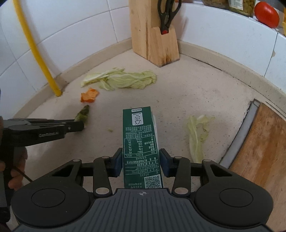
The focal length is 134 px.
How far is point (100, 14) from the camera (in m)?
0.301
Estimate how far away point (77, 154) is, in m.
0.210
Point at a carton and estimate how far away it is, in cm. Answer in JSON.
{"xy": [140, 143], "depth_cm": 13.0}
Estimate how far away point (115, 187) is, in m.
0.167
